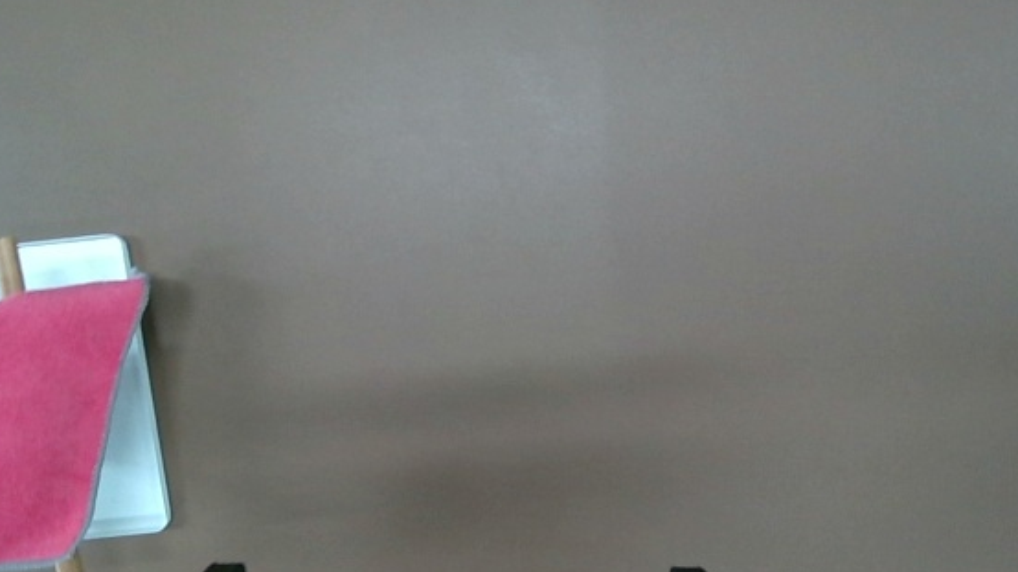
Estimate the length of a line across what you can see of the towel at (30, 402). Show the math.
Real size: about 17.7 cm
Edges: (30, 293), (30, 567)
Size in the image = 567 - 293 = 274 px
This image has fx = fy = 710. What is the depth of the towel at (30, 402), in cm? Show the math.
Depth = focal length * real size / size in the image = 710 * 17.7 / 274 = 45.9 cm
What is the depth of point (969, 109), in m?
0.547
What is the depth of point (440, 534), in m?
0.585
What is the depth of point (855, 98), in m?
0.545
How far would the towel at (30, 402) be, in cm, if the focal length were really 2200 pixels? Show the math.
Depth = focal length * real size / size in the image = 2200 * 17.7 / 274 = 142.1 cm
